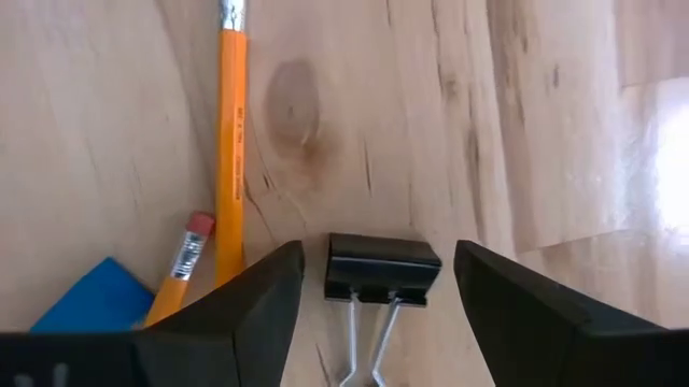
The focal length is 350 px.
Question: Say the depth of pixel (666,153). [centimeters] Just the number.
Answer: 11.8

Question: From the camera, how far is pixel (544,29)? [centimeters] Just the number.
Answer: 10.8

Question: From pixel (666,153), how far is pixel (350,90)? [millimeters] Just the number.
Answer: 110

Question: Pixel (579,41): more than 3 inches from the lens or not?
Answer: Yes

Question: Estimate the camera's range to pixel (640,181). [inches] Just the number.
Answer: 4.6

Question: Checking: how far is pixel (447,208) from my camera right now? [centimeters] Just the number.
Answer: 11.1

